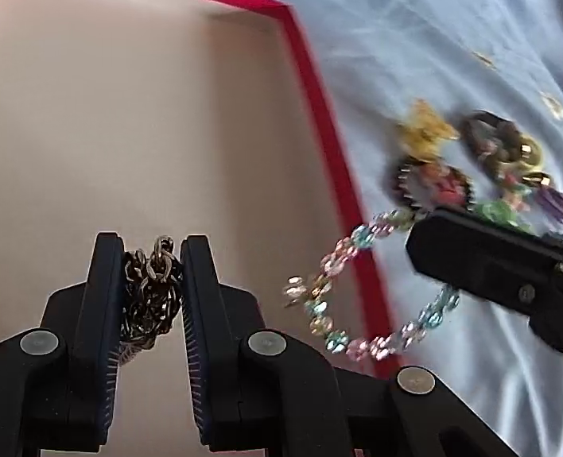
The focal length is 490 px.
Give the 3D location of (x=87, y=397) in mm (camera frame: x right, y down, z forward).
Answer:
(-29, 29, 72)

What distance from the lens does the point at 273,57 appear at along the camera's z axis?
0.313m

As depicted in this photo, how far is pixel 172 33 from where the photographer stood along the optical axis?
283mm

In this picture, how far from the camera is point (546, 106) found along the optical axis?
1.650ft

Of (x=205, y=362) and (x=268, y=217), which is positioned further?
(x=268, y=217)

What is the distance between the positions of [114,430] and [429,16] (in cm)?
46.9

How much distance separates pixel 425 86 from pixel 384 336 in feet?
0.786

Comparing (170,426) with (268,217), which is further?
(268,217)

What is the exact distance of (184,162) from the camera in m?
0.241

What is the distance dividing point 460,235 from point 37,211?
163mm

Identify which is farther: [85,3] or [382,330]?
[85,3]

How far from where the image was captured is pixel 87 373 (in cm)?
7.5

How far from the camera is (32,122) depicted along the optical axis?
20.7 cm

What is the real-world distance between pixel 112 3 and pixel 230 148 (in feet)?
0.406

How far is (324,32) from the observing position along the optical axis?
1.162ft

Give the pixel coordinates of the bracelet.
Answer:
(339, 302)

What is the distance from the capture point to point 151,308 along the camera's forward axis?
0.118 metres

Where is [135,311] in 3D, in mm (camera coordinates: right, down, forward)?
(-35, 21, 117)

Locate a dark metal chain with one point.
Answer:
(150, 295)
